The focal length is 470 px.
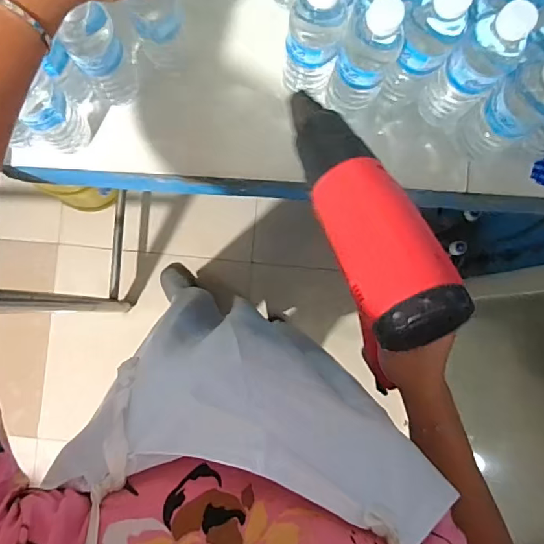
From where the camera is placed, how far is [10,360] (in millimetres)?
1334

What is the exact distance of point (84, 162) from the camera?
577mm

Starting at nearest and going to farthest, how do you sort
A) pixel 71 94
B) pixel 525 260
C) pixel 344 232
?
pixel 344 232
pixel 71 94
pixel 525 260

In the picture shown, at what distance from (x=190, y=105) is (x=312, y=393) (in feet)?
1.34

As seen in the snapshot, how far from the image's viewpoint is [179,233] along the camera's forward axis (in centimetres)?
141.5

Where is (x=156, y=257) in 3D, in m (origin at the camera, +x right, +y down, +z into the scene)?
(-0.360, -0.042, 1.418)

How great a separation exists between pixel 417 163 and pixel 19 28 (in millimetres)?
467

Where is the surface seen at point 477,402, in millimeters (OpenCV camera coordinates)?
(722, 469, 1717)

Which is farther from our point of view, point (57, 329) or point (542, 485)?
point (542, 485)

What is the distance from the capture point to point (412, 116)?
1.976ft

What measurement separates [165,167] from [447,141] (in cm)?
34.6

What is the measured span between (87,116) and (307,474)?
0.52m

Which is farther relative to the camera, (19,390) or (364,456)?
(19,390)

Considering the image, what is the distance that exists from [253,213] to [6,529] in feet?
4.17

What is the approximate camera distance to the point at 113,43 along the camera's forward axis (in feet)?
1.61

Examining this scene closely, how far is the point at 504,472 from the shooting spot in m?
1.65

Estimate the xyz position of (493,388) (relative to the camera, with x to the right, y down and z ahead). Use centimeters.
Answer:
(75.6, 40.6, 167.5)

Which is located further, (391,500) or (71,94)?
(71,94)

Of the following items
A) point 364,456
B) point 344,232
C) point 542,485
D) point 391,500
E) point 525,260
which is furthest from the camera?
point 542,485

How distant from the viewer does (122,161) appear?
58.1 centimetres

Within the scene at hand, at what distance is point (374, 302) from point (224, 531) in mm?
195

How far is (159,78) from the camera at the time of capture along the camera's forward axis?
0.59m

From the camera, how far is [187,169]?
0.59 metres
